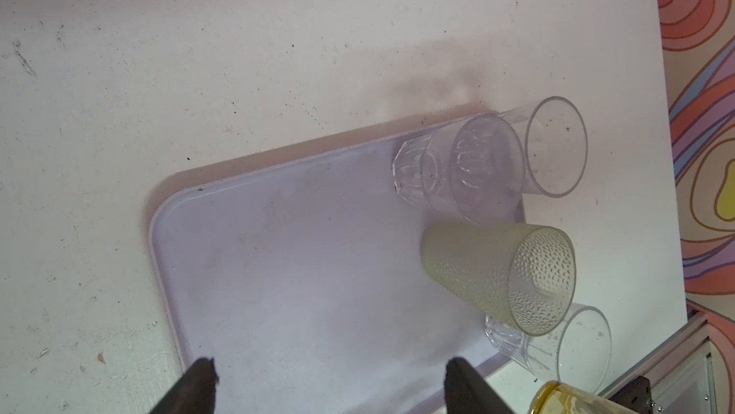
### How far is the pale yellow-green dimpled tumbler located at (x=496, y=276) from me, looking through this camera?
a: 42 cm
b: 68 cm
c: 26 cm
c

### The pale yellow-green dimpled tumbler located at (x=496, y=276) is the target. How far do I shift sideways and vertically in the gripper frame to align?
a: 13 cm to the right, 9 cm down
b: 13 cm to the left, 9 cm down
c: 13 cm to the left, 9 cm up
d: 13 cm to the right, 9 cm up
a

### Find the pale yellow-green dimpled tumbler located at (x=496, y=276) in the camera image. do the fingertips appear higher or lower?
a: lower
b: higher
a

